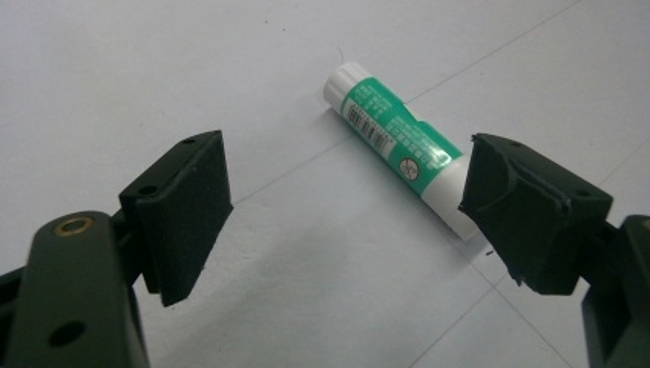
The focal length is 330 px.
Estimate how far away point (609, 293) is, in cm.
6.5
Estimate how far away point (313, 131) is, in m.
0.168
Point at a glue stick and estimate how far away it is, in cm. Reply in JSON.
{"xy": [419, 152], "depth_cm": 13.6}
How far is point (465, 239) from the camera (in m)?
0.134
